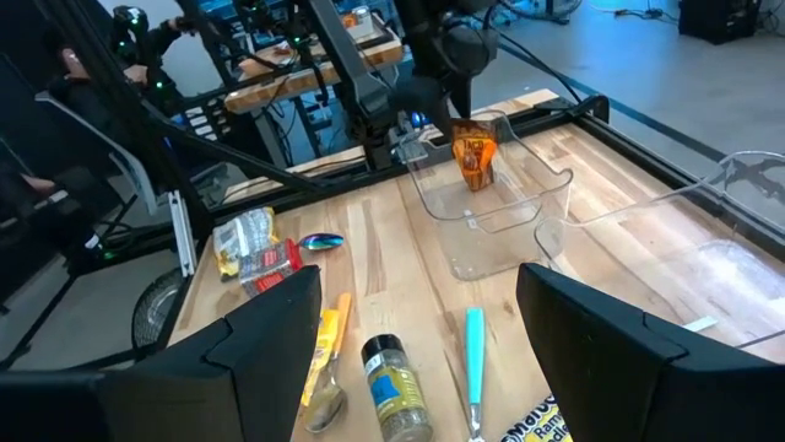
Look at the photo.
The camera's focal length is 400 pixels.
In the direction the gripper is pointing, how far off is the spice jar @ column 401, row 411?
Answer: Roughly 0.166 m.
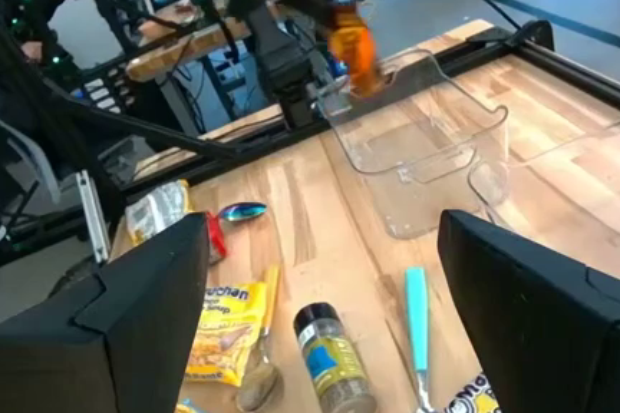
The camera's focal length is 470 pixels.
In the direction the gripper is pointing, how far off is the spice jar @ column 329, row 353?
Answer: Roughly 0.214 m.
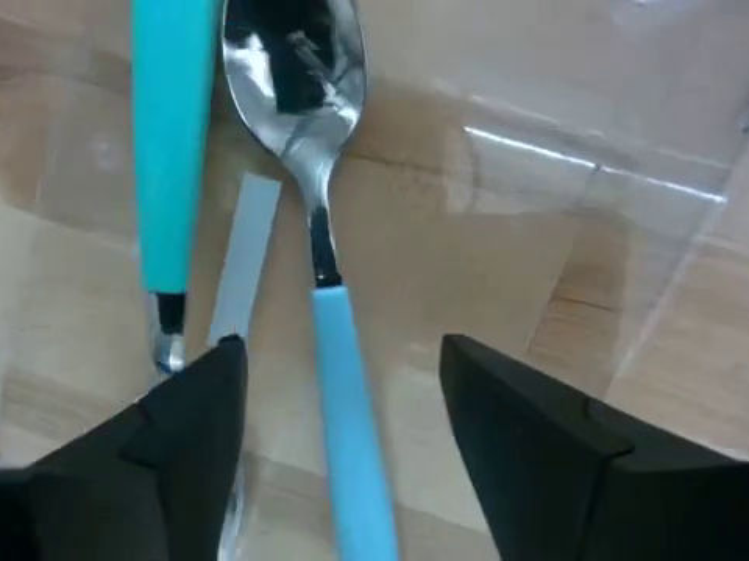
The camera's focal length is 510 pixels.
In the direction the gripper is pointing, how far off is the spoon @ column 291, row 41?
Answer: Roughly 0.018 m.
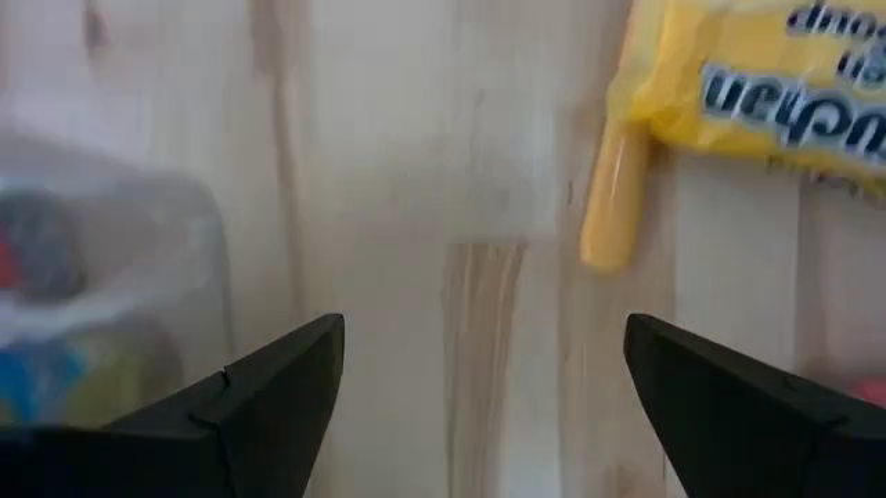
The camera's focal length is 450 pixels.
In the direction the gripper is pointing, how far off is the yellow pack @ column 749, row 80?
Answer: Roughly 0.042 m.
